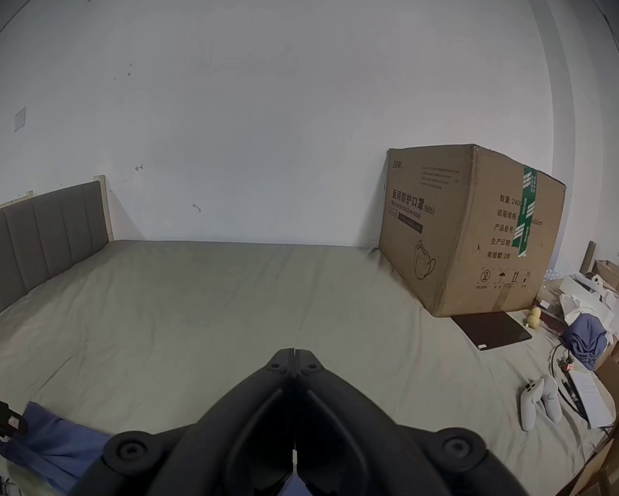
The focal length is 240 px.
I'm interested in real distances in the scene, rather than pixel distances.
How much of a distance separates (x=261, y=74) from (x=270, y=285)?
3.017 feet

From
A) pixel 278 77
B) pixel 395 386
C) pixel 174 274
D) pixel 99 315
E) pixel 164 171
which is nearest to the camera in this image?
pixel 395 386

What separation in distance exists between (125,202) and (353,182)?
1.214 meters

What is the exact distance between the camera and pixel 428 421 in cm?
30.9

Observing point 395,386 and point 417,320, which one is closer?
point 395,386

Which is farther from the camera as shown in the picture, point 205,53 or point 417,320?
point 205,53

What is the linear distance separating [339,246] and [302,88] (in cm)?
77.9

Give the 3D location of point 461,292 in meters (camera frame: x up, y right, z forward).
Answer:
(-0.128, 0.452, 0.602)

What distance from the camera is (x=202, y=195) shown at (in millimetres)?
1047

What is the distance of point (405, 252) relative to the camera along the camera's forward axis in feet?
2.872

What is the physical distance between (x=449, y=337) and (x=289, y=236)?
83.2 cm

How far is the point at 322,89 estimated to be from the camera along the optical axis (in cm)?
92.0

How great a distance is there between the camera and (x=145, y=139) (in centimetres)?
91.6

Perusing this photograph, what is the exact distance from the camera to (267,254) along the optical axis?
3.263 ft

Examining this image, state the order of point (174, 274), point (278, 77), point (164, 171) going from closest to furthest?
point (174, 274) → point (278, 77) → point (164, 171)

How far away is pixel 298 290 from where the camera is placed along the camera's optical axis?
722 mm

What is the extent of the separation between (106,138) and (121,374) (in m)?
1.252

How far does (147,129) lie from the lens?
2.953ft

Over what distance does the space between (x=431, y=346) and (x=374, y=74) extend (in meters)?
1.127

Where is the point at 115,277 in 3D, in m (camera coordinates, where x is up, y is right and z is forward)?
(-0.107, -0.708, 0.668)

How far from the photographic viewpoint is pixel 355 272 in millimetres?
879

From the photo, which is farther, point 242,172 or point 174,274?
point 242,172

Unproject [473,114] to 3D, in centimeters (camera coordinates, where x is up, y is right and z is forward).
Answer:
(72.8, 91.4, 97.0)
